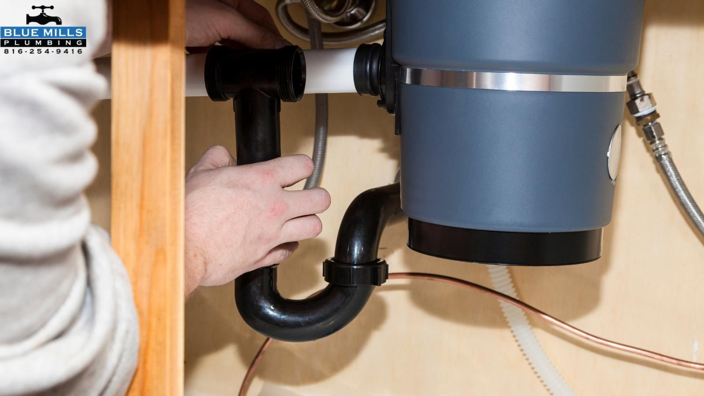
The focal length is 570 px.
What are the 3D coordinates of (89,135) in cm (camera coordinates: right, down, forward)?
(-13, -3, 28)

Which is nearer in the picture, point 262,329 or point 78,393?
point 78,393

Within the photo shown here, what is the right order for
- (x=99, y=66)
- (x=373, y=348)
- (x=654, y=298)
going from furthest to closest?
(x=373, y=348), (x=654, y=298), (x=99, y=66)

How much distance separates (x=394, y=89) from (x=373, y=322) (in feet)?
1.42

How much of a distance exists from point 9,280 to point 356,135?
0.60 metres

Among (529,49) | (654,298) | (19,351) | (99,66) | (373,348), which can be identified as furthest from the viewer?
(373,348)

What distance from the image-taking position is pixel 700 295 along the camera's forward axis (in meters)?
0.69

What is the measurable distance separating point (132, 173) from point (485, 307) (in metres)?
0.56

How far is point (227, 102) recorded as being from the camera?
35.2 inches

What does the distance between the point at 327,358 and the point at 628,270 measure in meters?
0.45

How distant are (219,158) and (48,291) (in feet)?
1.20

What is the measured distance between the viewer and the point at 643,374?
732 millimetres

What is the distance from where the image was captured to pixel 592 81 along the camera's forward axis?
0.45 m

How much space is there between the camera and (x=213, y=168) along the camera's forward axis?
23.7 inches

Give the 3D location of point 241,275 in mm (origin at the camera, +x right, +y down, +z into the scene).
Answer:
(-118, 83, 610)

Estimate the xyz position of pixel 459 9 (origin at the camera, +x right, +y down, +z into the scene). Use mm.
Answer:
(81, -143, 431)

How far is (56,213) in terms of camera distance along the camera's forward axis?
0.88 feet

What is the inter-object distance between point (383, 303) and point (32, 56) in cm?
65

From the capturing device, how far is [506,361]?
80cm

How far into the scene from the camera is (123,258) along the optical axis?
37cm

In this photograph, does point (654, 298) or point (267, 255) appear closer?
point (267, 255)

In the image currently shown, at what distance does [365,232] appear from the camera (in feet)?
1.99

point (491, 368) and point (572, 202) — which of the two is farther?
point (491, 368)
